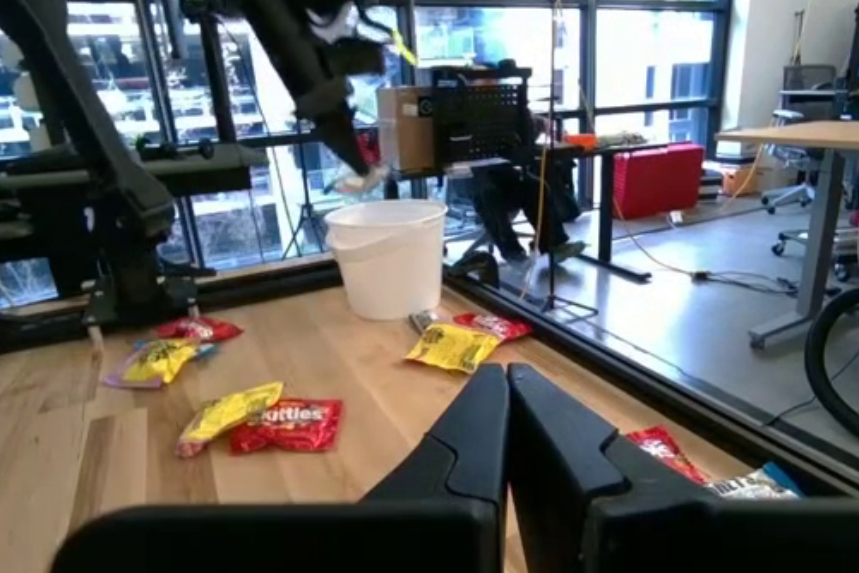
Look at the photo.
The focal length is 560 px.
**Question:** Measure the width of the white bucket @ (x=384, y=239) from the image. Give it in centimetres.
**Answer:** 11.8 centimetres

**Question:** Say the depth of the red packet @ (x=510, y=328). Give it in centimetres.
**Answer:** 57.6 centimetres

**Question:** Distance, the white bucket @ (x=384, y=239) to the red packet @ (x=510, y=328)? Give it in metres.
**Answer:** 0.164 metres

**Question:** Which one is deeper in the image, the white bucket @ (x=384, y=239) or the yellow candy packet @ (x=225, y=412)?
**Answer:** the white bucket

